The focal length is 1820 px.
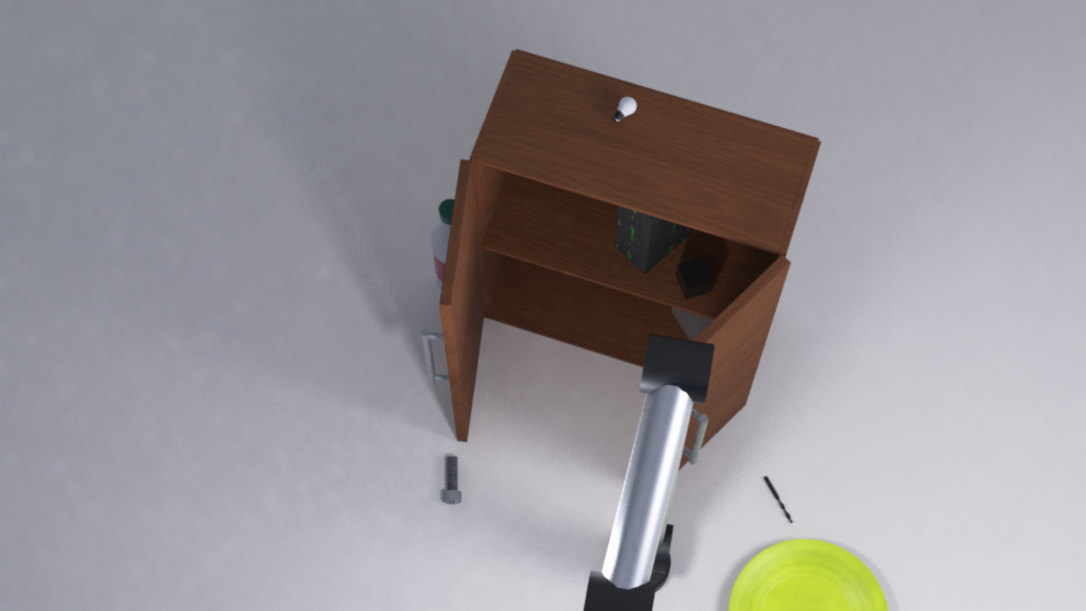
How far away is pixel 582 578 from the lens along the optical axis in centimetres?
244.7

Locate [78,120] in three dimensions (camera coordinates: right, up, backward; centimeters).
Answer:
(-69.1, 27.5, -271.0)

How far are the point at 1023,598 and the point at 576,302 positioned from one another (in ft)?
2.402

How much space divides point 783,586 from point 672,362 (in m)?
0.673

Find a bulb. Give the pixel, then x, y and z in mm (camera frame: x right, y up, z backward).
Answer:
(624, 109), at (95, 230, -2138)

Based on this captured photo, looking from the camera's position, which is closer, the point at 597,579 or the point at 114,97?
the point at 597,579

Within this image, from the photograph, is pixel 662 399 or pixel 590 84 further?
pixel 590 84

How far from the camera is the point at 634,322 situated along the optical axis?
258.0cm

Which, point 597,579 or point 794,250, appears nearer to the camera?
point 597,579

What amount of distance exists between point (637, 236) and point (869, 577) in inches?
22.48

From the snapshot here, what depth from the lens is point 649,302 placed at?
2592mm

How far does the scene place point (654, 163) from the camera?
213.0cm

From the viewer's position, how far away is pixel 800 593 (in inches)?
95.89

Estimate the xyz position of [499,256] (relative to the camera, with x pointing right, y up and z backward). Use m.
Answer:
(-0.060, 0.069, -2.534)

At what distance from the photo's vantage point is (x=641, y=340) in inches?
101.17

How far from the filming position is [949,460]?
2511 millimetres

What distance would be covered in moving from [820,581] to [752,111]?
718mm

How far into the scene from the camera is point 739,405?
8.220ft
